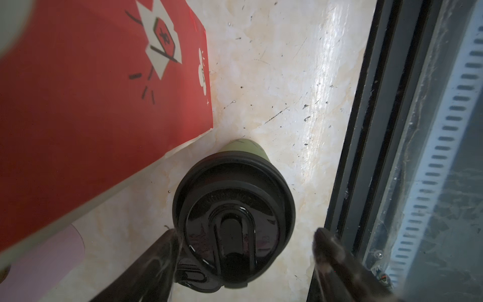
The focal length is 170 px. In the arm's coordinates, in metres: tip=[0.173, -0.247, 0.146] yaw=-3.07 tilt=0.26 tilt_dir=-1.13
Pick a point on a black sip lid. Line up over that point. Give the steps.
Black sip lid: at (233, 209)
Spot straight below the gripper: (244, 228)
Offset right in the image ≈ -0.006 m
Offset up in the image ≈ 0.012 m
Image right, in the arm's axes = (cos(yaw), sin(yaw)) = (cos(-3.07), sin(-3.07)) = (-0.997, -0.072)
Image up, in the arm's axes = (-sin(yaw), cos(yaw)) = (0.072, -0.997)
Move = offset right * image right + offset up * image up = -0.006 * (-0.997, -0.072) + 0.012 * (0.072, -0.997) = (0.007, -0.012) m
New position = tip + move = (0.173, -0.247) + (0.007, -0.012) = (0.180, -0.259) m
Distance to move = sqrt(0.007^2 + (-0.012)^2) = 0.014 m
Lined up to begin with (within 0.02 m)? 0.014 < 0.02, so yes
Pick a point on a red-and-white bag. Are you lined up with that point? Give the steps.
Red-and-white bag: at (78, 104)
Spot straight below the gripper: (244, 228)
Offset right in the image ≈ -0.040 m
Offset up in the image ≈ 0.070 m
Image right, in the arm's axes = (cos(yaw), sin(yaw)) = (cos(-3.07), sin(-3.07)) = (-0.997, -0.072)
Image up, in the arm's axes = (-sin(yaw), cos(yaw)) = (0.072, -0.997)
Move = offset right * image right + offset up * image up = -0.040 * (-0.997, -0.072) + 0.070 * (0.072, -0.997) = (0.045, -0.067) m
New position = tip + move = (0.173, -0.247) + (0.045, -0.067) = (0.218, -0.314) m
Distance to move = sqrt(0.045^2 + (-0.067)^2) = 0.081 m
Lined up (within 0.02 m)? 0.081 >= 0.02, so no
